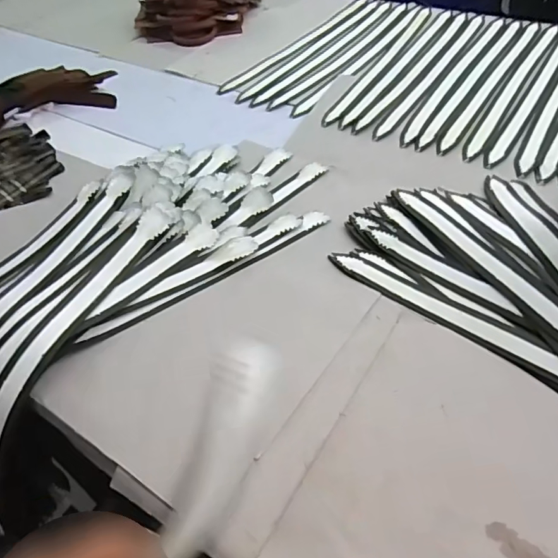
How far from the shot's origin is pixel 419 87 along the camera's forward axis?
996 millimetres

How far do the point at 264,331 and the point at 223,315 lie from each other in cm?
5.7

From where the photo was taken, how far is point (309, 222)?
69.8 centimetres

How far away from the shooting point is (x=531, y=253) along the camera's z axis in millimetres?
585

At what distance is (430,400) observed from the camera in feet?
1.611

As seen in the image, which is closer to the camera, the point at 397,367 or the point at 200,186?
the point at 397,367

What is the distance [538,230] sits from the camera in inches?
23.47

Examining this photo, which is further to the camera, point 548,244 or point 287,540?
point 548,244

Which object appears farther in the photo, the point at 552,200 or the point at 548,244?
the point at 552,200

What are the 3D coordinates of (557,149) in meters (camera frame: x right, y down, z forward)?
(0.455, -0.211, 0.823)

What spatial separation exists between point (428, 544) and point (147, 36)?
1.323m

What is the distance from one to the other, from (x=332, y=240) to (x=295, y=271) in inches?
3.15

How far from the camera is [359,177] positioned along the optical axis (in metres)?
0.774

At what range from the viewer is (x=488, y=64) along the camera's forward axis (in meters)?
1.063

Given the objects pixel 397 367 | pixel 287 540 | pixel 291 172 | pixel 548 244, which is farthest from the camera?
pixel 291 172

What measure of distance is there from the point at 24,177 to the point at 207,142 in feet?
1.053

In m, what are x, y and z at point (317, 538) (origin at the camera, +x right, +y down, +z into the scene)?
(0.032, 0.216, 0.392)

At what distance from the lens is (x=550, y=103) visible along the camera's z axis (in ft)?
3.040

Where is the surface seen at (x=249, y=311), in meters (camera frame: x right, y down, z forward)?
(-0.036, 0.041, 0.587)

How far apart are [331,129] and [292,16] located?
0.583m

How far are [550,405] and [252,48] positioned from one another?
3.371ft

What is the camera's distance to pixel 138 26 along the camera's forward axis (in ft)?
4.293

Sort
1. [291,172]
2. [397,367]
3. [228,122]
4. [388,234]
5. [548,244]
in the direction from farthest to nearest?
[228,122], [291,172], [388,234], [548,244], [397,367]
